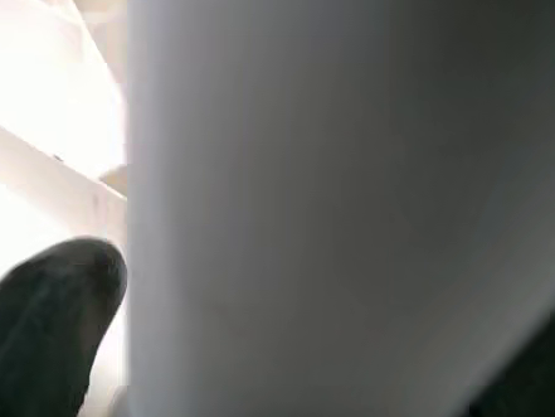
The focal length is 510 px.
Please verify whether the lens is less than 20 centimetres from the spot at column 68, row 272. Return a boolean.
true
Estimate, in the real 3D scene, the distance from the spot at column 456, row 52 to the spot at column 42, row 279. Answer in cm. No need to be exact.
Roughly 9 centimetres in a straight line.
Please tell me the depth of the spot at column 456, row 52 as seen from the camera. Answer in cm. No need to be exact.
10 centimetres from the camera.
How far from the camera would you say the spot at column 58, row 335 is, in cm? No need to be exact.
Roughly 7 centimetres from the viewpoint.
Tell me how far into the scene the spot at column 42, row 279 sits, measured from the camera. Answer in cm. No need to be exact.
Close to 7 centimetres.
How far into the scene is the spot at column 61, row 304, counting from the camera, in cm? No need to be exact.
Close to 7 centimetres.
How far does the spot at column 66, row 301 lie from the point of view of this shot, in cm? No need to be exact.
It's 7 centimetres away.
